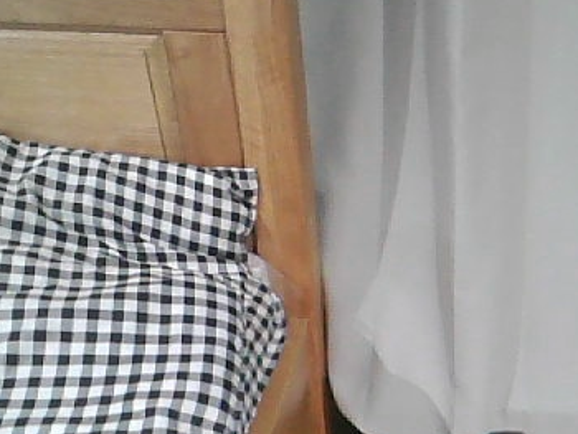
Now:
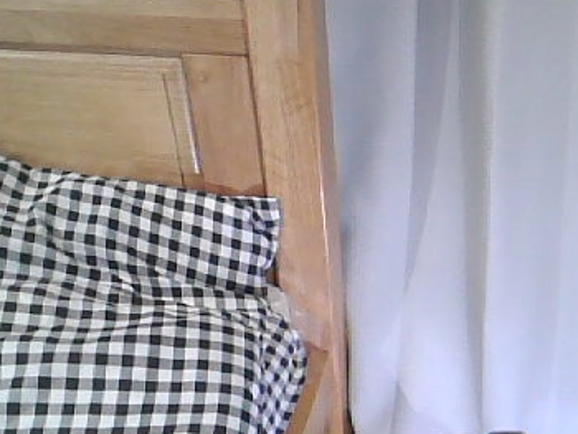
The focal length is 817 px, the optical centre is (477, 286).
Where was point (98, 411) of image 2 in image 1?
[91, 362]
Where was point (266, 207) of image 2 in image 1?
[245, 177]
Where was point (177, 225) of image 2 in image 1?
[160, 194]
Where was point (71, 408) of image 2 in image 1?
[66, 359]
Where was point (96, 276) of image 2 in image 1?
[84, 242]
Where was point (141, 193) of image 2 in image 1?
[125, 165]
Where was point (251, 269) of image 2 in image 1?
[231, 236]
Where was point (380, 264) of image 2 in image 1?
[354, 234]
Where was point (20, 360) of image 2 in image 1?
[17, 315]
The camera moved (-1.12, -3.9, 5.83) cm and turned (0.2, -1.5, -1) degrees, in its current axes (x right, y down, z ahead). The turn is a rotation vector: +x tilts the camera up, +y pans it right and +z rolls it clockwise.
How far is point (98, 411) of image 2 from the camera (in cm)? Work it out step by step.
Match in image 1: (91, 362)
Lens distortion: small
Corrected for the turn = (91, 362) rotated by (-0.2, 1.5, 1) degrees = (115, 357)
Parallax in y = 357 − 411 = -54 px
Pixels from centre = 357 − 286 = 71 px
Depth = (focal length × move down − pixels from centre × move ahead) / parallax = (817 × (-3.9) − 71 × 5.83) / (-54) = (-3186.3 − 413.93) / (-54) = -3600.23 / (-54) = 66.7 cm
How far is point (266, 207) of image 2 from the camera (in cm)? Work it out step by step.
Match in image 1: (245, 177)
Lens distortion: small
Corrected for the turn = (245, 177) rotated by (-0.2, 1.5, 1) degrees = (270, 177)
Parallax in y = 177 − 207 = -30 px
Pixels from centre = 177 − 286 = -109 px
Depth = (focal length × move down − pixels from centre × move ahead) / parallax = (817 × (-3.9) − (-109) × 5.83) / (-30) = (-3186.3 − (-635.47)) / (-30) = -2550.83 / (-30) = 85.0 cm
